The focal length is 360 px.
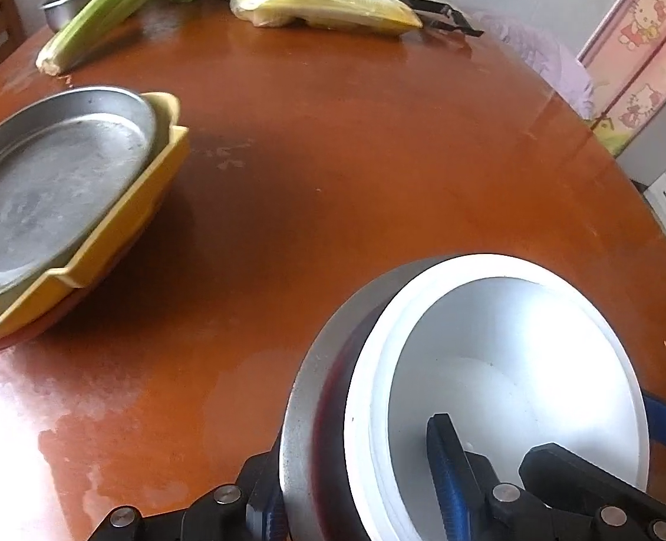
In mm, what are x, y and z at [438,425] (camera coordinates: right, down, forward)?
(32, 47, 101)

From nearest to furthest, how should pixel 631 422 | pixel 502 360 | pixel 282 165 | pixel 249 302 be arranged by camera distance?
1. pixel 631 422
2. pixel 502 360
3. pixel 249 302
4. pixel 282 165

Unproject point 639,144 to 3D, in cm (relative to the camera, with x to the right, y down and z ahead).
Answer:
(200.7, -98.3, 171.7)

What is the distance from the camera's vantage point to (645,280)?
9.32 inches

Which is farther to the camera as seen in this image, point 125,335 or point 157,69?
point 157,69

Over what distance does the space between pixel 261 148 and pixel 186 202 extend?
0.060 metres

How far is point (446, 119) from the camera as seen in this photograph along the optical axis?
0.281 meters

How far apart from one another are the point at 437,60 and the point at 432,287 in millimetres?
383

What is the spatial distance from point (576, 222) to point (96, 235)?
310 mm

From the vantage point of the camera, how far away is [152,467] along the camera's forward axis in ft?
0.353

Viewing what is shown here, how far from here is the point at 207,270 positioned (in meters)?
0.157

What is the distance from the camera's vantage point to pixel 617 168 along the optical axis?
14.17 inches

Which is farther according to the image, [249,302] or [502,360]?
[249,302]

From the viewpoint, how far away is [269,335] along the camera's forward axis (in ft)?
0.480

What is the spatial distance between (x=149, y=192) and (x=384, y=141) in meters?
0.168

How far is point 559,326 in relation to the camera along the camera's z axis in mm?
114

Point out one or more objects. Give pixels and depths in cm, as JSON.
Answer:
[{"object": "white bowl", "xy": [498, 376], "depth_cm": 13.0}, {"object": "steel bowl", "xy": [309, 458], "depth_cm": 8.2}]

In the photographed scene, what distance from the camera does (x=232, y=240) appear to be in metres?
0.169
